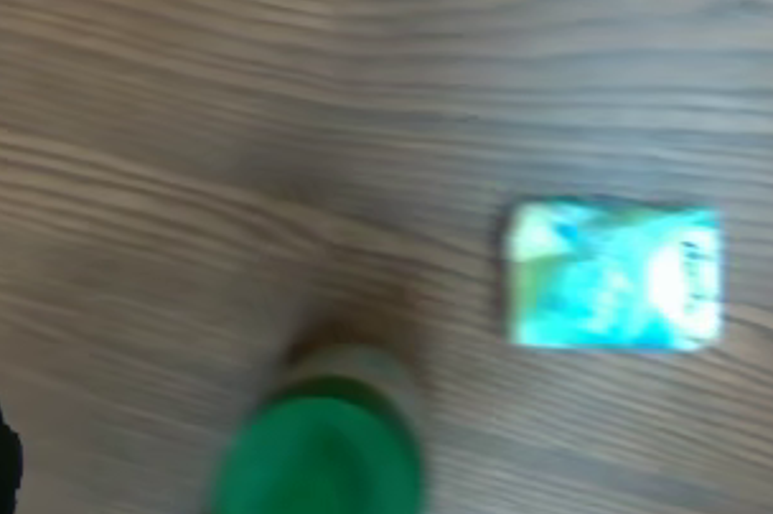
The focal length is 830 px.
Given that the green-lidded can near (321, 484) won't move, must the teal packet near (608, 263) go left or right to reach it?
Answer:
left
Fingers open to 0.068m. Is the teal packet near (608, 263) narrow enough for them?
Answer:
Yes.
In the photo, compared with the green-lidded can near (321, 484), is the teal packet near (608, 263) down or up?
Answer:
up
